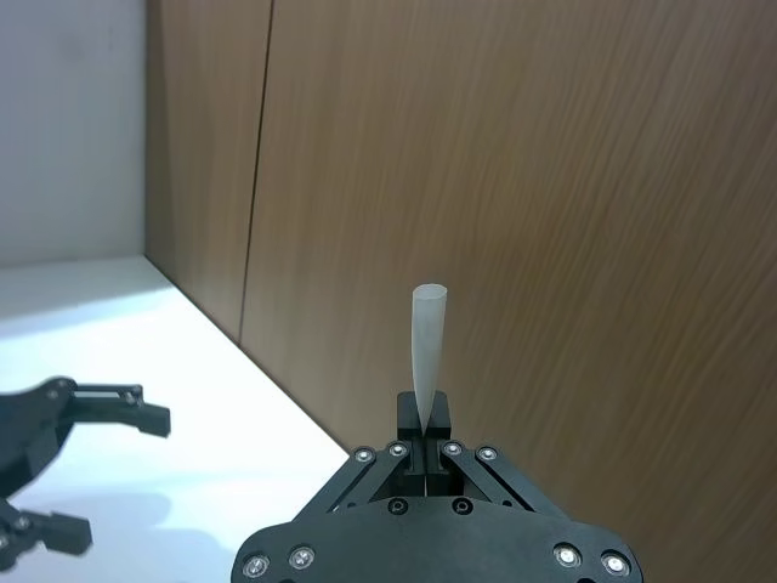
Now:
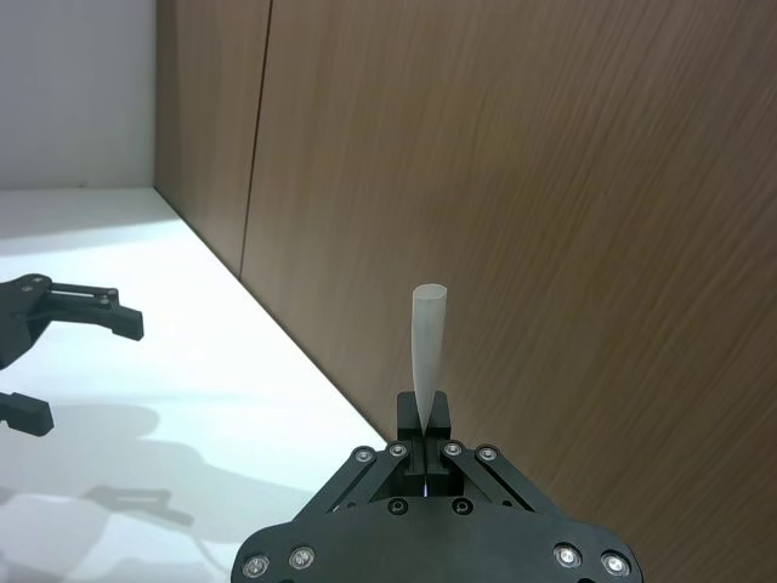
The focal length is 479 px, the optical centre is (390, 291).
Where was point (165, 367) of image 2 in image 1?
[173, 446]
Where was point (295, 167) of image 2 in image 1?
[295, 237]
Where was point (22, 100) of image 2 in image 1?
[15, 181]
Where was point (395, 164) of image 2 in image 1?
[397, 236]
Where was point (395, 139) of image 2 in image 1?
[396, 213]
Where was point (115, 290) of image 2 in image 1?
[140, 387]
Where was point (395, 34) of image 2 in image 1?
[391, 117]
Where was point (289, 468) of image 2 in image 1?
hidden
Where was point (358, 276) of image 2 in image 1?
[364, 343]
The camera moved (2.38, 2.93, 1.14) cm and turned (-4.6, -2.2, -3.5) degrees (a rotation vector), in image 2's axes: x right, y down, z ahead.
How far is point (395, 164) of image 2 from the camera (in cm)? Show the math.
In image 1: (397, 236)
Lens distortion: small
Corrected for the turn = (397, 236) rotated by (4.6, 2.2, 3.5) degrees = (420, 198)
Parallax in y = 198 − 164 = 34 px
Pixels from centre = 198 − 291 = -93 px
Depth = (focal length × move down − pixels from centre × move ahead) / parallax = (479 × 2.93 − (-93) × 1.14) / 34 = (1403.47 − (-106.02)) / 34 = 1509.49 / 34 = 44.4 cm
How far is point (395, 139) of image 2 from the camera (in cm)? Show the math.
In image 1: (396, 213)
Lens distortion: small
Corrected for the turn = (396, 213) rotated by (4.6, 2.2, 3.5) degrees = (421, 174)
Parallax in y = 174 − 139 = 35 px
Pixels from centre = 174 − 291 = -117 px
Depth = (focal length × move down − pixels from centre × move ahead) / parallax = (479 × 2.93 − (-117) × 1.14) / 35 = (1403.47 − (-133.38)) / 35 = 1536.85 / 35 = 43.9 cm
